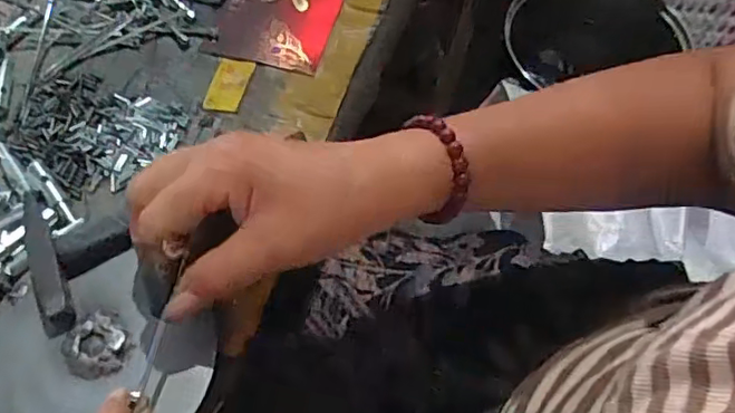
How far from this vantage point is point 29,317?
34.2cm

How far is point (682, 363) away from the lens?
30.0 centimetres

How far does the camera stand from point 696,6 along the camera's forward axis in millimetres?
1194

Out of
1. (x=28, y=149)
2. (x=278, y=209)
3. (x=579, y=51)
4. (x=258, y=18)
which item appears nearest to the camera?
(x=278, y=209)

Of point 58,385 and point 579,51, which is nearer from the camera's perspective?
point 58,385

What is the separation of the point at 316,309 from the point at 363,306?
0.03m

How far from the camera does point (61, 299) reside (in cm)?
33.2

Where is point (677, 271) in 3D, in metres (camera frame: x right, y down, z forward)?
(0.232, 0.048, 0.539)

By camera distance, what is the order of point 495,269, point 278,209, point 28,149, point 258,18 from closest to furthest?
point 278,209
point 28,149
point 258,18
point 495,269

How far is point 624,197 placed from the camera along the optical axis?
0.41m

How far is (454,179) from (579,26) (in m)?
1.02

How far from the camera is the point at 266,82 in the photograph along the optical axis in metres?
0.43

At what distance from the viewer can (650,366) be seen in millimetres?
314

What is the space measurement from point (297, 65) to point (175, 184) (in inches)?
7.04

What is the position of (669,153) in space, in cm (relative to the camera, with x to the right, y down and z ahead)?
(16.3, -3.0, 38.2)

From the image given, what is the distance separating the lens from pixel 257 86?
0.42 metres

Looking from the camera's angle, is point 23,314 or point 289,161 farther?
point 23,314

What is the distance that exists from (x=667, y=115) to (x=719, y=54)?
0.06m

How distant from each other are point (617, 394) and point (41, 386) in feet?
0.92

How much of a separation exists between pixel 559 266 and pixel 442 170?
0.727ft

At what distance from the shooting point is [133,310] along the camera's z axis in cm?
34.7

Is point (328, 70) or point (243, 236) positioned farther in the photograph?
point (328, 70)

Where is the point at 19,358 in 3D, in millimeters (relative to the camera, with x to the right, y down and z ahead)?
(-185, 81, 332)
